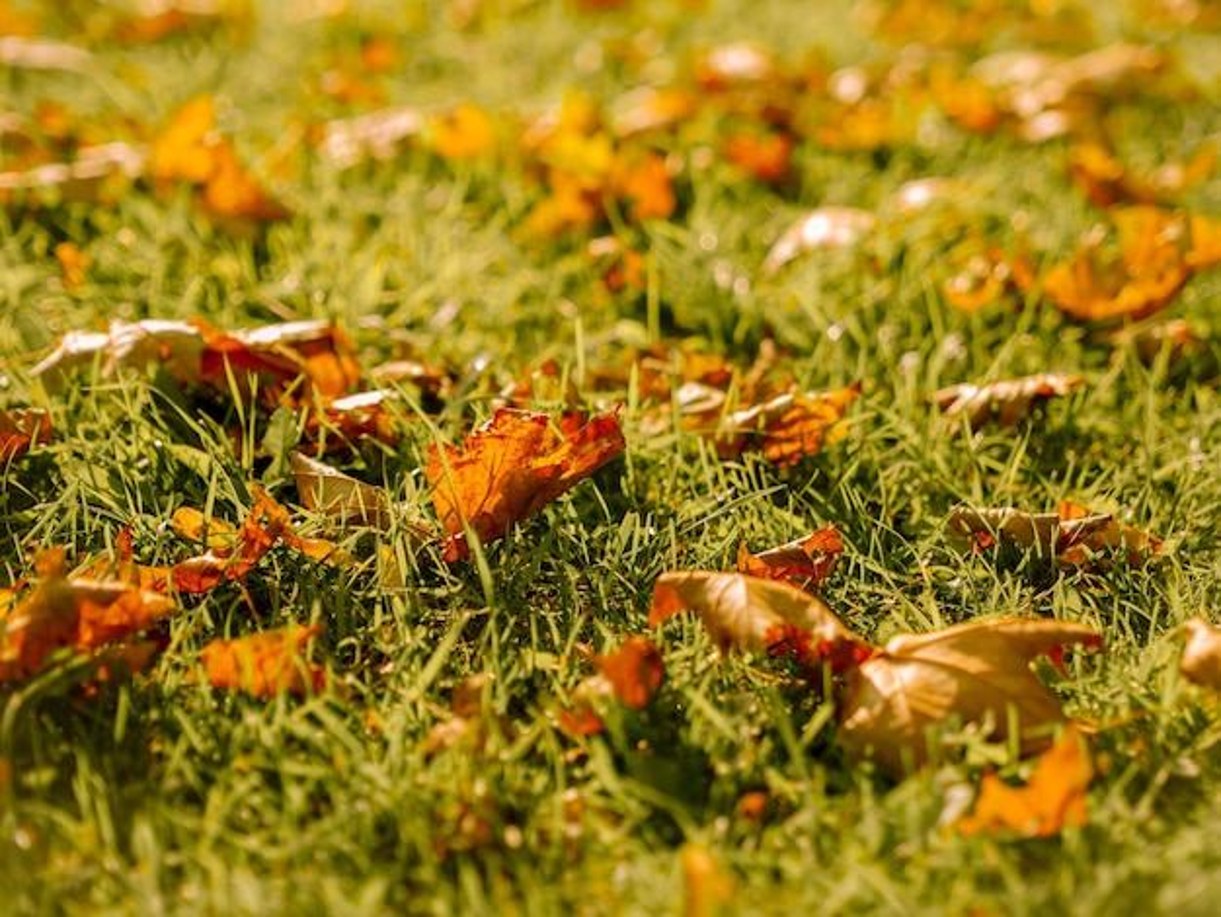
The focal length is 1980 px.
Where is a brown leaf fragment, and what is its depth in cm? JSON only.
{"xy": [952, 687], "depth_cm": 62.5}
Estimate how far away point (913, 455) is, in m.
0.796
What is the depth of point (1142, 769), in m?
0.620
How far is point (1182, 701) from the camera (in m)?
0.643
